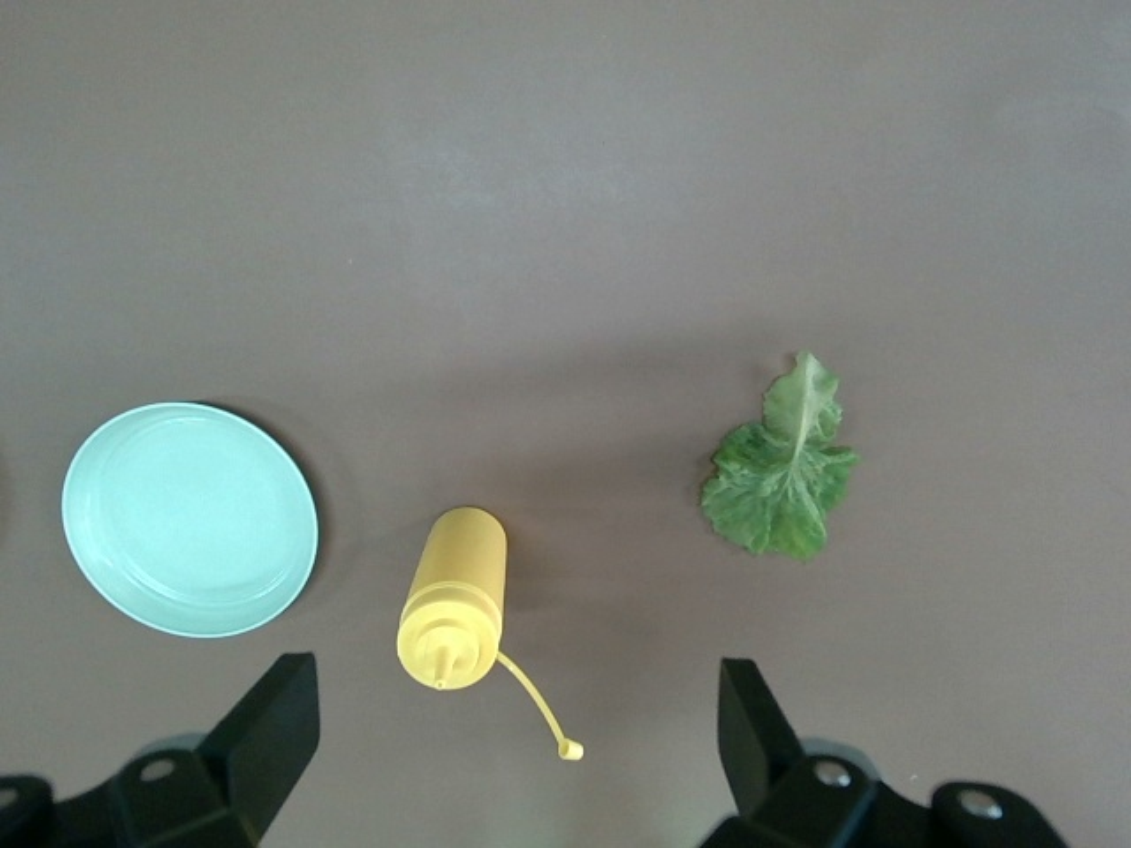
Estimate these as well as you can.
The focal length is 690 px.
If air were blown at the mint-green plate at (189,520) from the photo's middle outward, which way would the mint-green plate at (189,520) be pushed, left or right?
Left
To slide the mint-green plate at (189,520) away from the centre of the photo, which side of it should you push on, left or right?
Right
